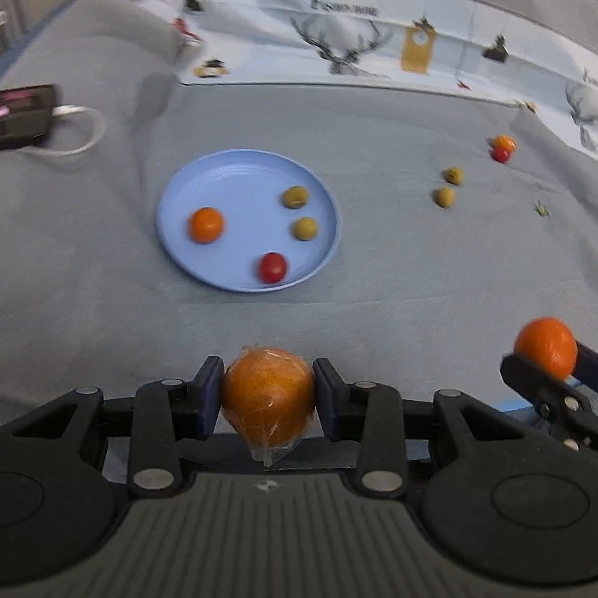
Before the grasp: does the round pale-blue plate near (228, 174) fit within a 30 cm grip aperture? yes
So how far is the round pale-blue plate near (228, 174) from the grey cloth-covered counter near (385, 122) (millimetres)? Around 283 mm.
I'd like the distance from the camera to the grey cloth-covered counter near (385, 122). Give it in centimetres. The depth is 56.7 cm.
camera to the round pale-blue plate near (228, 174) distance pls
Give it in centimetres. Somewhere near 46.3 cm.
